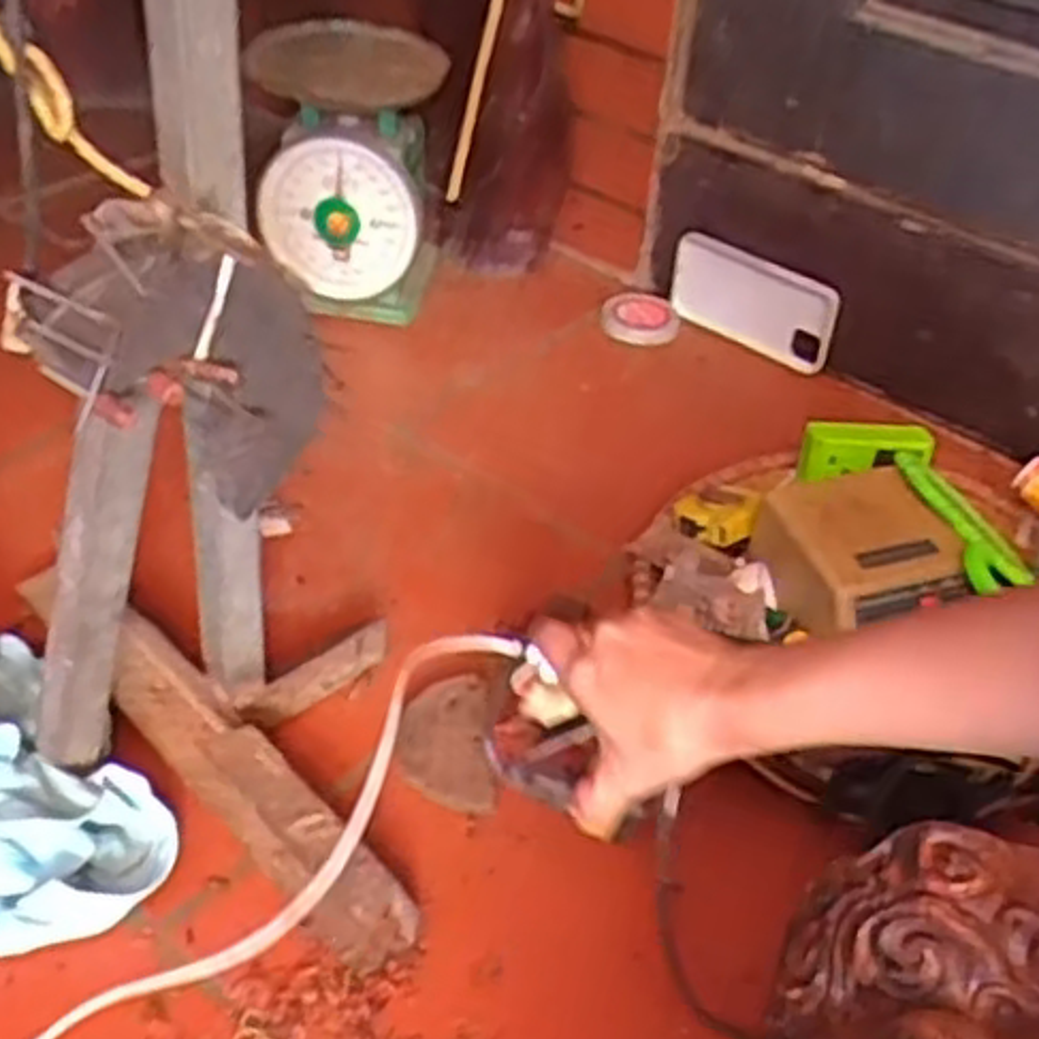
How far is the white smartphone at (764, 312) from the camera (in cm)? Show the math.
Opposite edges: (671, 270), (832, 336)
Actual span parallel to the image plane ≈ 15.3 cm
Span in the image = sqrt((832 - 671)^2 + (336 - 270)^2) = 174 px
Focal length ≈ 1240 px
Distance = focal length * actual span / span in the image = 1240 * 15.3 / 174 = 109.0 cm
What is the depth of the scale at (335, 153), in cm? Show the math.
Opposite edges: (350, 19), (350, 318)
Actual span parallel to the image plane ≈ 26.0 cm
Span in the image = 318 - 19 = 299 px
Distance = focal length * actual span / span in the image = 1240 * 26.0 / 299 = 107.8 cm
